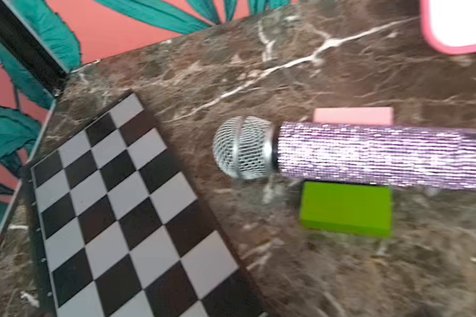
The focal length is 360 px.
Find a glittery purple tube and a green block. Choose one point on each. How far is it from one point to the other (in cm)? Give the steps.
Glittery purple tube: pixel (394, 156), depth ≈ 23.9 cm
Green block: pixel (337, 207), depth ≈ 25.2 cm
Offset across the image ≈ 4.9 cm
Depth offset = 25.2 - 23.9 = 1.3 cm
Distance = sqrt(offset across the image^2 + depth offset^2) = sqrt(4.9^2 + 1.3^2) = 5.1 cm
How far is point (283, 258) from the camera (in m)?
0.259
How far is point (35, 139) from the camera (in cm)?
52.7
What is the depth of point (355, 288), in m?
0.232
